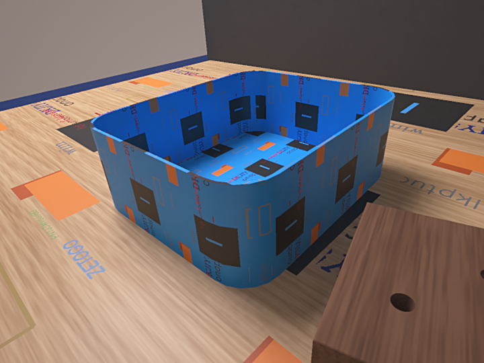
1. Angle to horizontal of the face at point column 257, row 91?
90 degrees
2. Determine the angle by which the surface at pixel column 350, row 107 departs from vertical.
0 degrees
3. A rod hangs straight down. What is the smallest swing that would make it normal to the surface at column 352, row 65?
90 degrees
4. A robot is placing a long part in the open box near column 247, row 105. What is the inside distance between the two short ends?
26.5 cm
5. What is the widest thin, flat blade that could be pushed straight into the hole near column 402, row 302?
1.2 cm
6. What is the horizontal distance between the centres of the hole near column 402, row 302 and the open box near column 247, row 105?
24.1 cm
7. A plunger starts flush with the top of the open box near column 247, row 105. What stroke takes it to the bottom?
9.5 cm
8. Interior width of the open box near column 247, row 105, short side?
22.6 cm
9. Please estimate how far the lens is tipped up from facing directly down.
59 degrees
